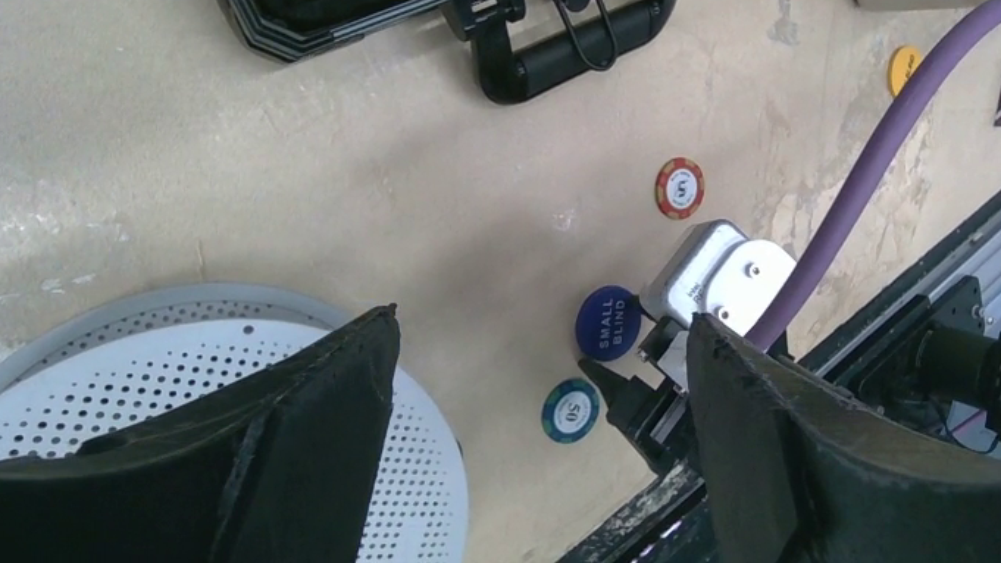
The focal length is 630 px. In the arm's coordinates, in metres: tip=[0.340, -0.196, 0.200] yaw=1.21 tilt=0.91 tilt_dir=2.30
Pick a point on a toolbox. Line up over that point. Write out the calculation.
Toolbox: pixel (305, 6)
Where the gripper would land: (361, 243)
Offset right in the picture ~ -0.030 m
Offset up in the picture ~ 0.100 m
Picture right, in the arm's axes = (cos(yaw), sin(yaw)) = (cos(1.21), sin(1.21)) = (0.353, 0.936)
Picture up, in the arm's axes = (-sin(yaw), cos(yaw)) = (-0.936, 0.353)
Move = offset right * picture right + offset up * picture up = -0.030 * (0.353, 0.936) + 0.100 * (-0.936, 0.353) = (-0.104, 0.007) m
Goal = tip + move = (0.340, -0.196) + (-0.104, 0.007) = (0.236, -0.189) m
Distance to move = sqrt((-0.104)**2 + 0.007**2) = 0.104 m
Lined up already (within 0.02 m)? 0.104 >= 0.02, so no
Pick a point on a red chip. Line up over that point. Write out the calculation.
Red chip: pixel (682, 183)
Where the gripper would land: (361, 243)
Offset right in the picture ~ 0.204 m
Offset up in the picture ~ 0.029 m
Picture right, in the arm's axes = (cos(yaw), sin(yaw)) = (cos(1.21), sin(1.21)) = (0.353, 0.936)
Picture up, in the arm's axes = (-sin(yaw), cos(yaw)) = (-0.936, 0.353)
Move = offset right * picture right + offset up * picture up = 0.204 * (0.353, 0.936) + 0.029 * (-0.936, 0.353) = (0.045, 0.201) m
Goal = tip + move = (0.340, -0.196) + (0.045, 0.201) = (0.385, 0.005) m
Distance to move = sqrt(0.045**2 + 0.201**2) = 0.206 m
Lined up already (within 0.02 m)? 0.206 >= 0.02, so no
